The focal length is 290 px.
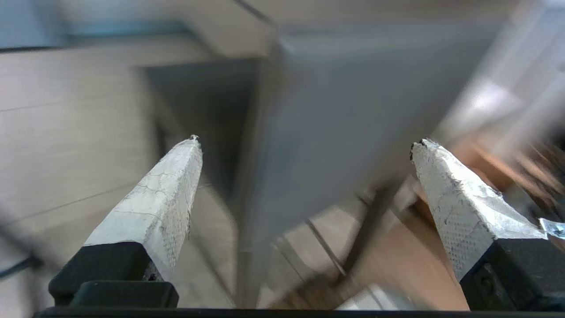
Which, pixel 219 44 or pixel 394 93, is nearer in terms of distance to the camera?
pixel 394 93

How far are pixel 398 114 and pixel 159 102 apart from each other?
1.229 feet

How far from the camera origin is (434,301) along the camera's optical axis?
0.935m

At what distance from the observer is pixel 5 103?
1.194 m

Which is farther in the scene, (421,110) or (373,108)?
(421,110)

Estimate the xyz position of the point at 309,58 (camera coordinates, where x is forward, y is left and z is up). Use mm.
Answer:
(196, -17, 72)

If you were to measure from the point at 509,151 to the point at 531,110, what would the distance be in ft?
0.557

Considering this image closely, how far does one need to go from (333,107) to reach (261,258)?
8.88 inches

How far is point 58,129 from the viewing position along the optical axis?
114.7 cm

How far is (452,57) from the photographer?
31.6 centimetres

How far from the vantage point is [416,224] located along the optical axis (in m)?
1.158

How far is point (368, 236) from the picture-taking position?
65.9cm

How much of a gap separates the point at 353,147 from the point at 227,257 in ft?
2.326

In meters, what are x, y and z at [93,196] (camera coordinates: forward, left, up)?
(0.957, 0.645, -0.113)

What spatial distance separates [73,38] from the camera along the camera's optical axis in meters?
1.589

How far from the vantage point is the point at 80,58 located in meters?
1.546

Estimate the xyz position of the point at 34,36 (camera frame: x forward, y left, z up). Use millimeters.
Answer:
(1422, 1259, 636)

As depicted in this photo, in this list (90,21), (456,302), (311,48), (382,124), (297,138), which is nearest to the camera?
(311,48)

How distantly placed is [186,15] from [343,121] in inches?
75.93

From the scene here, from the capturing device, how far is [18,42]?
1.401 metres

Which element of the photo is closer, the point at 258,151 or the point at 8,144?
the point at 258,151

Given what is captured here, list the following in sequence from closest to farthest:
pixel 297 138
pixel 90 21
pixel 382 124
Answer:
pixel 297 138, pixel 382 124, pixel 90 21

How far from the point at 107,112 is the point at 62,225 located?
0.605m
